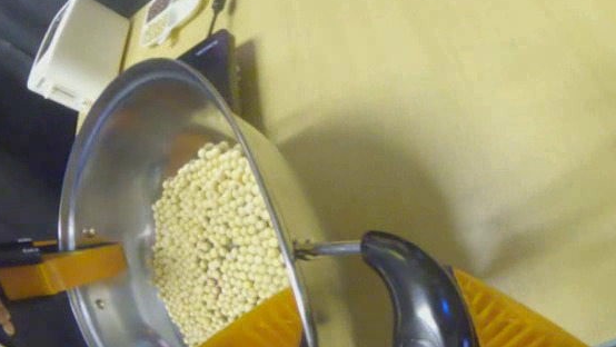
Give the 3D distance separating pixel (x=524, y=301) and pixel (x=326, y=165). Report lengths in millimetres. roughly 221 millimetres
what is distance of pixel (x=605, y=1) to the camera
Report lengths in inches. 8.5 inches.
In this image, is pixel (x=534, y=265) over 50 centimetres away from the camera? nope
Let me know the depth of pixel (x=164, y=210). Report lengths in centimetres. I'd estimate 26.5 centimetres.
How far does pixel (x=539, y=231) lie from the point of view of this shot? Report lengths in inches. 9.0 inches, roughly.
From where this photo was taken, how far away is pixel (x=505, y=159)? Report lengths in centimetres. Its depth is about 25.3 centimetres.
